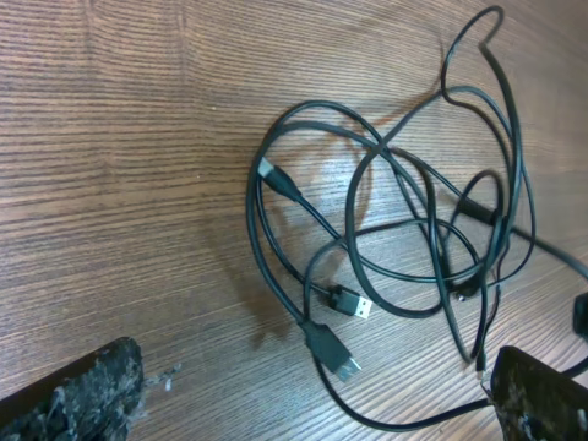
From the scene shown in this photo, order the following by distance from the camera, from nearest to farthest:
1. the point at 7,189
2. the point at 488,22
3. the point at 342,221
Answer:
the point at 7,189 → the point at 342,221 → the point at 488,22

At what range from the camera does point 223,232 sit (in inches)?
7.64

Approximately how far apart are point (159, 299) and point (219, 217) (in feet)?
0.149

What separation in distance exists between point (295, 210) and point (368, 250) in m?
0.065

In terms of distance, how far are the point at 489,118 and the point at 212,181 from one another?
0.889ft

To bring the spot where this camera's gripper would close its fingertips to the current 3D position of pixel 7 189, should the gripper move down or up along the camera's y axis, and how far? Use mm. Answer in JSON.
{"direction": "up", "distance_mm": 45}

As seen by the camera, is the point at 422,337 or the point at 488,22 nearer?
the point at 422,337

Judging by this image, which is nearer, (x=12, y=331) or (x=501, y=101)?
(x=12, y=331)

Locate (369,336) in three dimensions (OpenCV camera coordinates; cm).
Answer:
(5.1, 7.7, 26.2)

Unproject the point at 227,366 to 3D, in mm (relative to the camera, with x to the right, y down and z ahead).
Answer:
(-33, 73, 200)

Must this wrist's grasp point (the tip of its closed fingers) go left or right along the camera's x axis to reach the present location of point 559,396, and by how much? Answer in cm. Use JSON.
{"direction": "right", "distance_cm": 4.1}

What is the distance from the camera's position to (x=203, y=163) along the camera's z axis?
186 millimetres

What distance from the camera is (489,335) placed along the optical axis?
36.7cm

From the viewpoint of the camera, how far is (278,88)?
0.208m

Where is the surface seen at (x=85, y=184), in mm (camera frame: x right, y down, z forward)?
(-80, -14, 158)

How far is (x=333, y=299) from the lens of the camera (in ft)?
0.778

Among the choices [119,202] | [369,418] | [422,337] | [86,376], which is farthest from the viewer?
[422,337]

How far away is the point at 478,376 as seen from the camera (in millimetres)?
357

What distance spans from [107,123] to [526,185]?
0.392 metres

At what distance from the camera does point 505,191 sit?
1.207ft

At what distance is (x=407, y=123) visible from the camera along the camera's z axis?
0.895ft

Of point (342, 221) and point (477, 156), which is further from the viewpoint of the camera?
point (477, 156)

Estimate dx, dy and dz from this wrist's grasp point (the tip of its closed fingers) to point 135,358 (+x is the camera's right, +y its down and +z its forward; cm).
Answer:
(-4.3, -0.2, 0.0)

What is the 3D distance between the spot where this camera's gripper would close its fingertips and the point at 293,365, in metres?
0.139

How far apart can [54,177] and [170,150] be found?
0.148 feet

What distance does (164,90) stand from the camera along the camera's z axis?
0.174 m

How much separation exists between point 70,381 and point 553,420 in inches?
3.42
